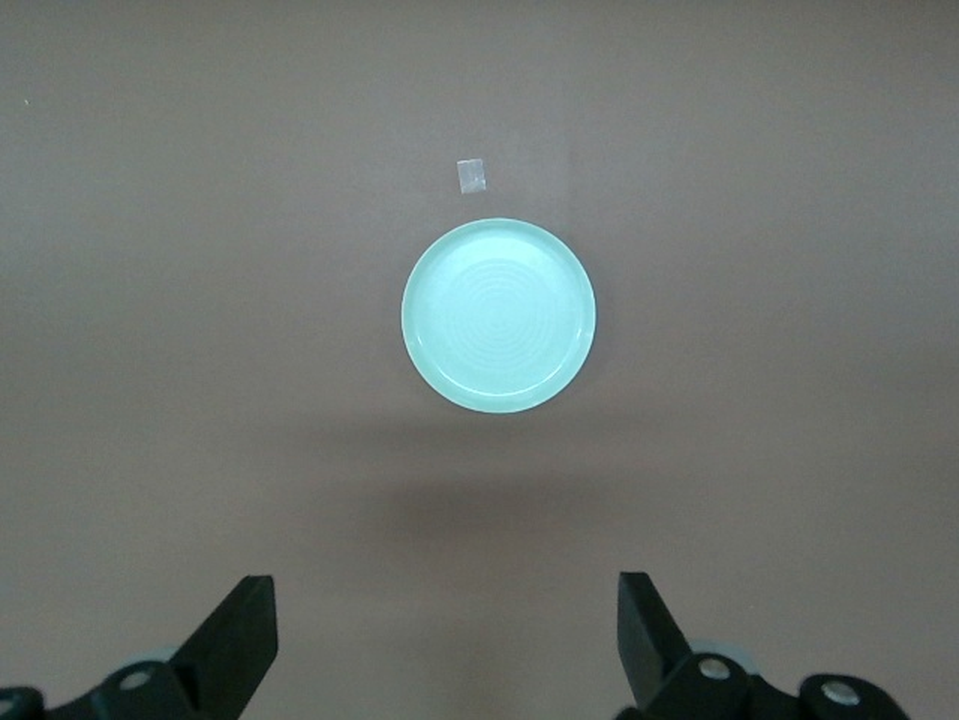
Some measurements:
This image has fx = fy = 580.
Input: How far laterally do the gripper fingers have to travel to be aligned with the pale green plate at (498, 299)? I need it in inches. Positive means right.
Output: 0.9
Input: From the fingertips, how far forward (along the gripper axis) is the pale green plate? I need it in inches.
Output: 16.0
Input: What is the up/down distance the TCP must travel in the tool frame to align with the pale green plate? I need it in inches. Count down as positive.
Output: -3.6
